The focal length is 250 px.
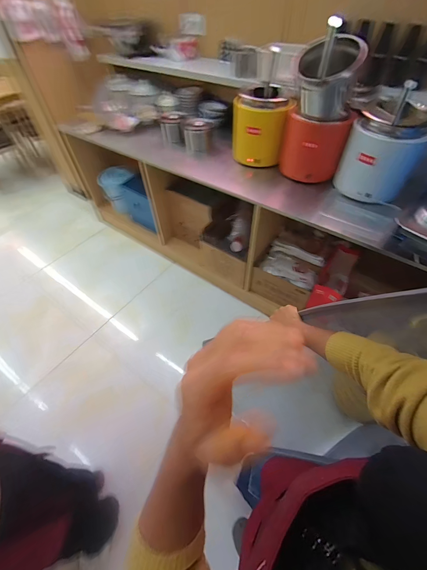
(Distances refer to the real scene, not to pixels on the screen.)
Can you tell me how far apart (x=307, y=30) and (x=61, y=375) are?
2367 mm

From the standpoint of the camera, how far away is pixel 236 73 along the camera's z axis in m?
1.417

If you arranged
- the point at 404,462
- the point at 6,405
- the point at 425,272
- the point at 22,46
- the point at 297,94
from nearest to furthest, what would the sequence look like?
1. the point at 404,462
2. the point at 425,272
3. the point at 297,94
4. the point at 6,405
5. the point at 22,46

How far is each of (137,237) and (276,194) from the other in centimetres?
130.4

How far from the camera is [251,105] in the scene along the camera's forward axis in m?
1.197

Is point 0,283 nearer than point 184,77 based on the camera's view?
No

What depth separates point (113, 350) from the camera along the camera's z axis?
159.7cm

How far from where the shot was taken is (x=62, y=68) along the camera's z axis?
71.21 inches

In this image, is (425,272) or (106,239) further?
(106,239)

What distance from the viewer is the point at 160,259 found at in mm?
2016

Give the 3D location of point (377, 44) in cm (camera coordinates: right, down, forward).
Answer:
(76.0, -111.3, 116.8)

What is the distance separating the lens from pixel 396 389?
0.976 feet

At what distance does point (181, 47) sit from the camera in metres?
1.609

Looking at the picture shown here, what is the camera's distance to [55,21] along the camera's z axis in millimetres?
1775

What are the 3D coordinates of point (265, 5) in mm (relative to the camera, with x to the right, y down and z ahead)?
(281, -1508, 1364)

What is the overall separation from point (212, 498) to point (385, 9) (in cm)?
228.2

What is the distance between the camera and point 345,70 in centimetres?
89.7

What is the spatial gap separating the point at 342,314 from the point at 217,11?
1.900 meters

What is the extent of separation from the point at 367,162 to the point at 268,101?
0.527 m

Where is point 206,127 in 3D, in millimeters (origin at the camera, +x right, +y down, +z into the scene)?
(-37, -858, 1377)

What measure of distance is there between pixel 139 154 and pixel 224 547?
1.929 meters

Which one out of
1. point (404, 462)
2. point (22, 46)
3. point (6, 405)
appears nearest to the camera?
point (404, 462)

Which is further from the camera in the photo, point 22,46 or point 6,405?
point 22,46
